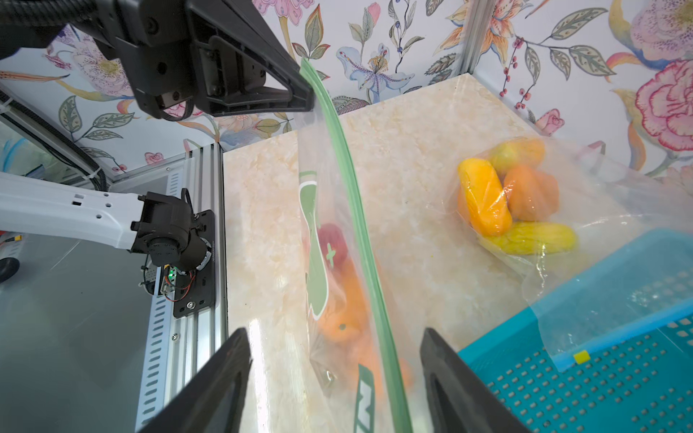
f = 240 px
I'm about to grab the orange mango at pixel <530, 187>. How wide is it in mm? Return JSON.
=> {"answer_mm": 74}
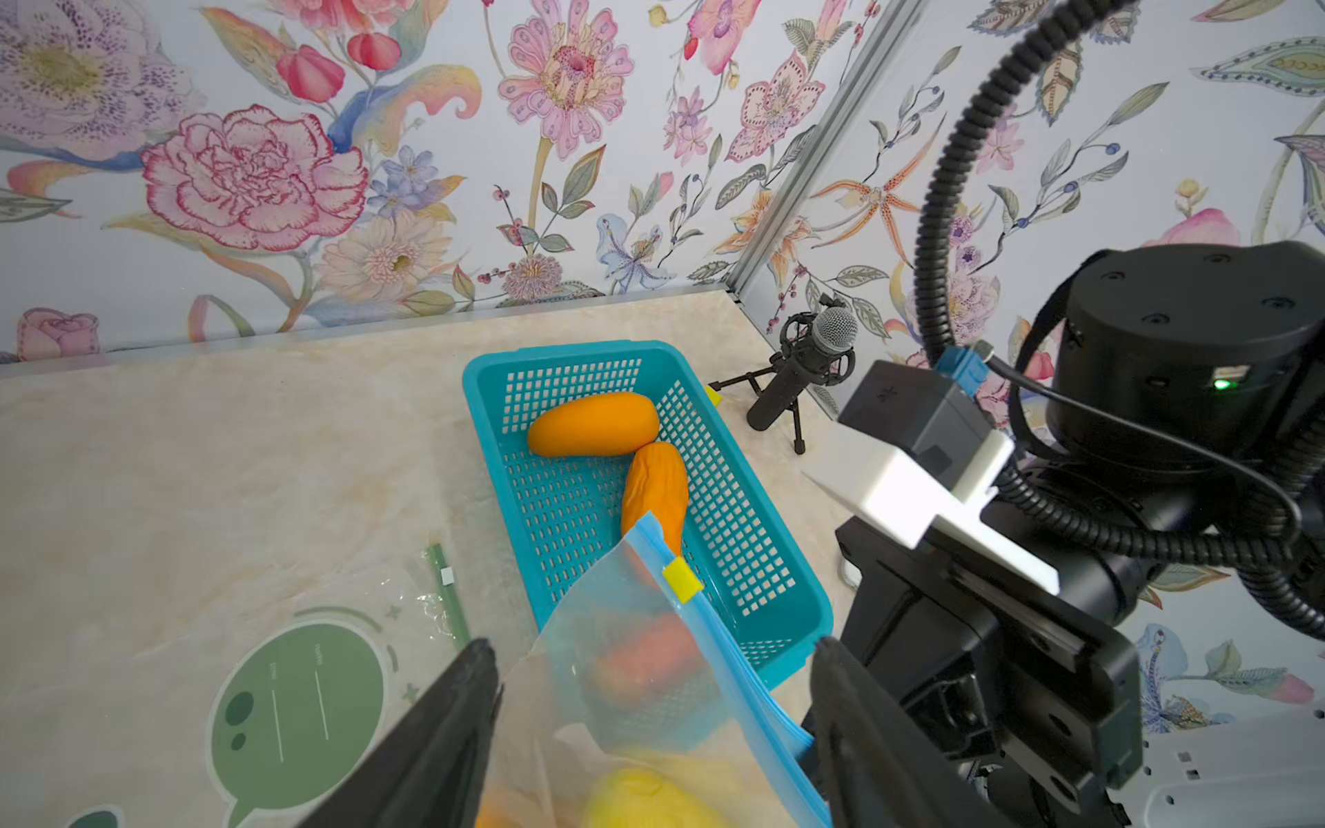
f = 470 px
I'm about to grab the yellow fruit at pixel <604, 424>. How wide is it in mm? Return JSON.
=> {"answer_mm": 60}
